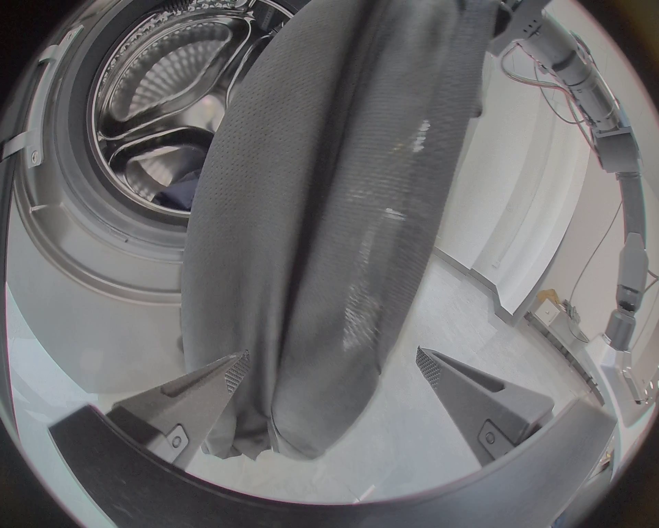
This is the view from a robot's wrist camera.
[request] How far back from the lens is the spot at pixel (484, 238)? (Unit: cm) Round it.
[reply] ~162 centimeters.
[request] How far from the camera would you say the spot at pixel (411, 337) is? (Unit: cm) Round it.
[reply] ~62 centimeters.
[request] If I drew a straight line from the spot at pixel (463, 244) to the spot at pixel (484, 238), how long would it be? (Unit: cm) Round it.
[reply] ~26 centimeters.
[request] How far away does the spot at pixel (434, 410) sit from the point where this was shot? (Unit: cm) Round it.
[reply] ~37 centimeters.
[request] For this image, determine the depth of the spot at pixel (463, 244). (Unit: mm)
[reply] ~1805 millimeters.
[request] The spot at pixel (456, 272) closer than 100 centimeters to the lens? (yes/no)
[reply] No.
